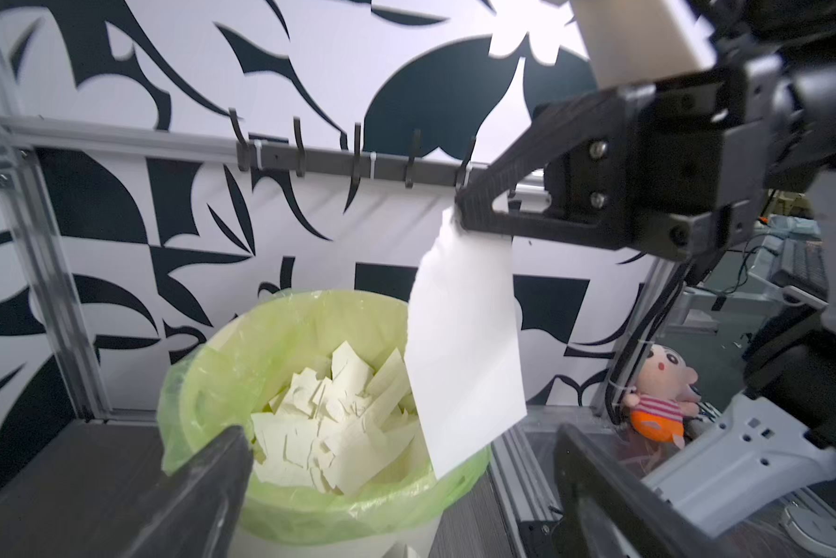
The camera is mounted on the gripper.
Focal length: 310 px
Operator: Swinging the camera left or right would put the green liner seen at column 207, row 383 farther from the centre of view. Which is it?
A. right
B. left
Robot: A
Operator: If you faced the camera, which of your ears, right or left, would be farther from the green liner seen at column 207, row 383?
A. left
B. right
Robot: A
